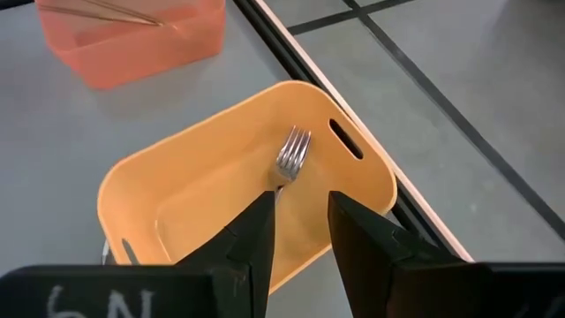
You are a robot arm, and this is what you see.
- Which way across the photo must the fork at (291, 157) be dragged so that it reaches the orange bin at (116, 51)? Answer right or left.
Options: right | left
- left
- Is the fork at (291, 157) more than 0.01 m in width?
Options: Yes | No
- Yes
- In this photo, would you say the fork at (291, 157) is down or up from the orange bin at (116, 51)?
Options: up | down
- down
